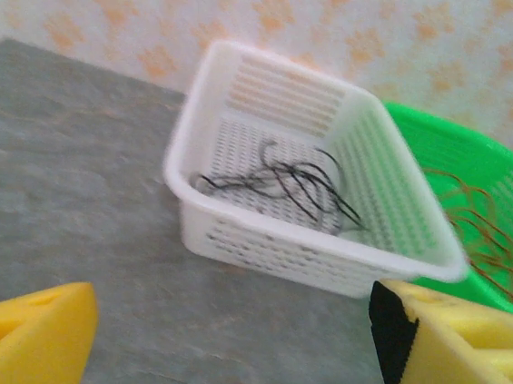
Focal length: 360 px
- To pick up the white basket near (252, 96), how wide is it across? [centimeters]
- ~26.4 cm.
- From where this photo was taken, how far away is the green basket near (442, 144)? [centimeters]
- ~58.8 cm.
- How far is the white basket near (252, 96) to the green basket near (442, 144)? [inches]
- ~12.9 in.
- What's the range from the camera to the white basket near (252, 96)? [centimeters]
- ~54.5 cm.
